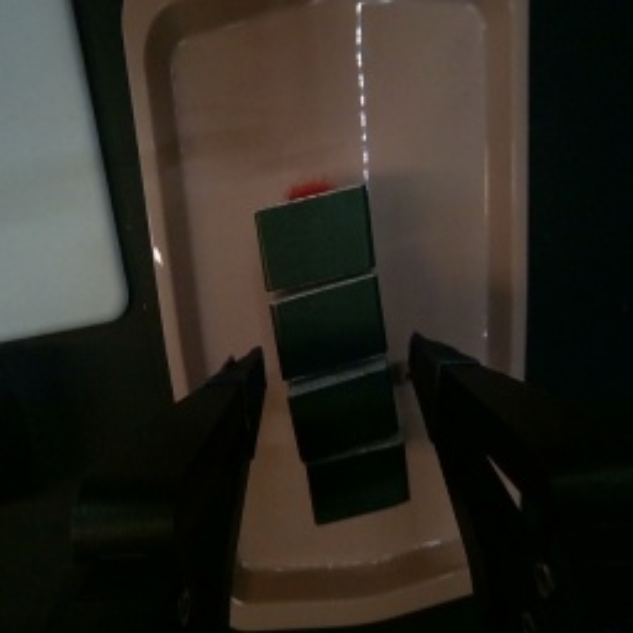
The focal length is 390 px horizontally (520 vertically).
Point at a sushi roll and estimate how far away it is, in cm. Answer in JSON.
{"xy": [330, 335], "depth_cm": 14.5}
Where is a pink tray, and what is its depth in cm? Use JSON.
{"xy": [448, 149], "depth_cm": 17.0}
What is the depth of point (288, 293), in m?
0.145
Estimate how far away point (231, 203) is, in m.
0.167
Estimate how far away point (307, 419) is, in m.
0.146
